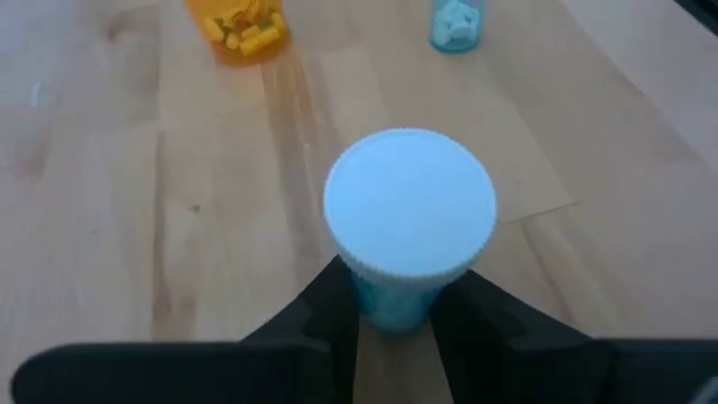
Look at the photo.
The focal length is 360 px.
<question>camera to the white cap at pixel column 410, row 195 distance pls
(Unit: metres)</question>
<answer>Estimated at 0.05 metres.</answer>
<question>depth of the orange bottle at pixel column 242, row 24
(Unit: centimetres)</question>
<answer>About 15 centimetres.</answer>
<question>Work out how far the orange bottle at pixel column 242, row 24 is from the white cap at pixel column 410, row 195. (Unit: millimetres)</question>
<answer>Close to 136 millimetres.</answer>
